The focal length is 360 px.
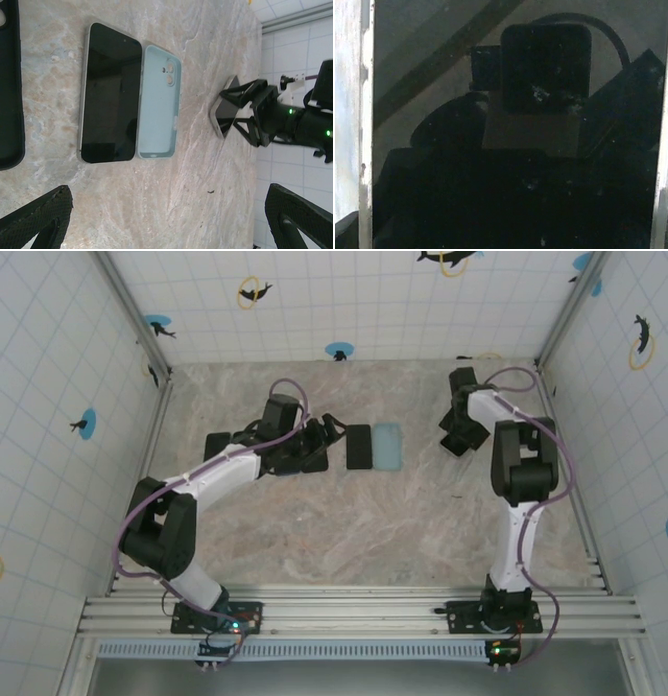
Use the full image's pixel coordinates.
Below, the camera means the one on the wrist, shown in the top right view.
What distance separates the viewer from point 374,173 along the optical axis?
0.093 m

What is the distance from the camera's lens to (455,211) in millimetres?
93

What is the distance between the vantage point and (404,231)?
9.4cm

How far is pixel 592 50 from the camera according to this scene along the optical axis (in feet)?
0.285

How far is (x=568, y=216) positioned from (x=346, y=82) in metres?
0.071

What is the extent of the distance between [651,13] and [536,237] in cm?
6.3

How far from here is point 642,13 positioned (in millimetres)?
85

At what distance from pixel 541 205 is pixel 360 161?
53mm

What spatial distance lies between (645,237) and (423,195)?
0.058m

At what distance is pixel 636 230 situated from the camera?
0.092m

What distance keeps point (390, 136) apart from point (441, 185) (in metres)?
0.018

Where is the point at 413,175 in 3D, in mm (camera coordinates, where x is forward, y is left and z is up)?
(92, 22, -13)

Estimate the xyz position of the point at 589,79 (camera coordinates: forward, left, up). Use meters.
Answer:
(0.088, -0.022, 0.011)

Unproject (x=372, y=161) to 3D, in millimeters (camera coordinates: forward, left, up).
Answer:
(92, 33, -9)

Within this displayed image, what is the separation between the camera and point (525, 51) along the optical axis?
8.8 cm

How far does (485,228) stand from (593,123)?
0.126 ft

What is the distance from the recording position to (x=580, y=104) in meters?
0.088

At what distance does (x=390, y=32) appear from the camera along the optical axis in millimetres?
89
